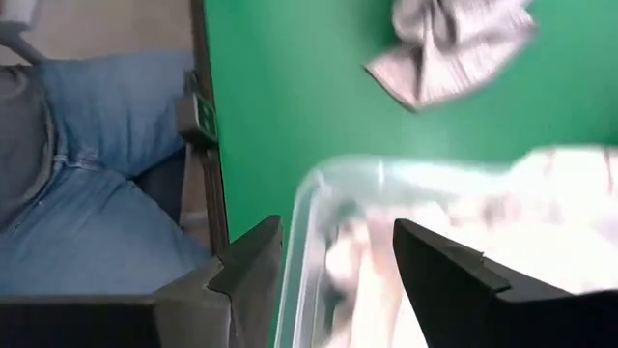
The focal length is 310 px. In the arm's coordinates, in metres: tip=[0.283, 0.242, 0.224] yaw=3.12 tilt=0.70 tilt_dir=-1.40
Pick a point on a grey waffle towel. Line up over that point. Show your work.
Grey waffle towel: pixel (462, 35)
Going straight down, the gripper lands at: (356, 263)
Gap right in the image ≈ 0.139 m
Gap up in the image ≈ 0.265 m
Image right, in the arm's axes = (cos(yaw), sin(yaw)) = (cos(3.12), sin(3.12)) = (-1.000, 0.022)
Image up, in the arm's axes = (-sin(yaw), cos(yaw)) = (-0.022, -1.000)
Move = gap right · image right + gap up · image up = 0.139 · (-1.000, 0.022) + 0.265 · (-0.022, -1.000) = (-0.145, -0.262) m
Goal = tip + move = (0.283, 0.242) + (-0.145, -0.262) = (0.138, -0.020) m
Distance to move = √((-0.145)² + (-0.262)²) = 0.299 m
Lined up before moving (within 0.02 m)? 0.299 ≥ 0.02, so no
